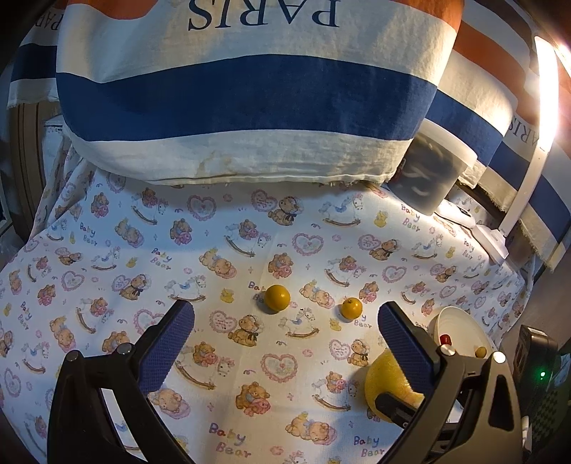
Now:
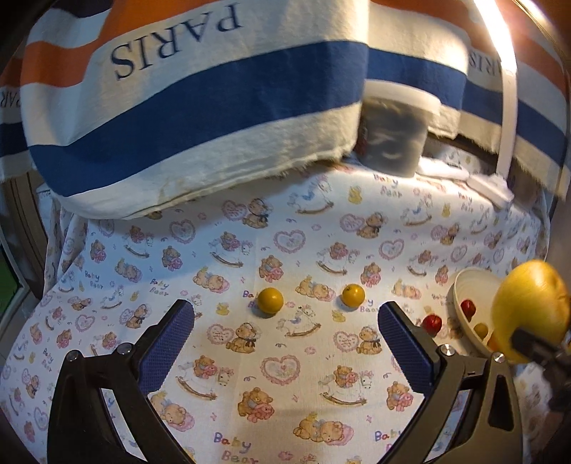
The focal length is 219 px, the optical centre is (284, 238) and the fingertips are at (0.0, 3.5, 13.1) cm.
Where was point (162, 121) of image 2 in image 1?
[226, 90]
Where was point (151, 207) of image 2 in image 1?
[185, 178]
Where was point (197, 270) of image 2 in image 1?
[205, 250]
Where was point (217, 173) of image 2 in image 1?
[269, 164]
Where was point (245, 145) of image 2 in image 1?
[306, 146]
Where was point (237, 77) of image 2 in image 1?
[319, 75]
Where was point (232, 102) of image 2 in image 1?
[306, 97]
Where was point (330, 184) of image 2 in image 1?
[363, 203]
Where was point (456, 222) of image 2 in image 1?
[454, 264]
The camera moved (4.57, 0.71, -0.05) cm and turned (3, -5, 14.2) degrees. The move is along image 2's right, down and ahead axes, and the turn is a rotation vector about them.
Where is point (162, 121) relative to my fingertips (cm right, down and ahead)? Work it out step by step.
Match in image 1: (226, 90)
Lens distortion: too large to triangulate
Estimated depth ≈ 14.8 cm
Right of the camera ≈ -10.5 cm
Down from the camera ≈ -10.1 cm
Offset = (right, down, depth) − fingertips = (-10.5, -10.1, 14.8) − (0.0, 3.5, 13.1) = (-10.5, -13.6, 1.7) cm
Is that point where the fingertips would close? no
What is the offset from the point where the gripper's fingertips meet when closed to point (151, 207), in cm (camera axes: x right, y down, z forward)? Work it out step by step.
Match in image 1: (185, 178)
Lens distortion: too large to triangulate
Estimated depth ≈ 17.4 cm
Right of the camera ≈ -12.2 cm
Down from the camera ≈ -2.8 cm
Offset = (right, down, depth) − fingertips = (-12.2, -2.8, 17.4) − (0.0, 3.5, 13.1) = (-12.2, -6.3, 4.3) cm
Is that point where the fingertips would close? no
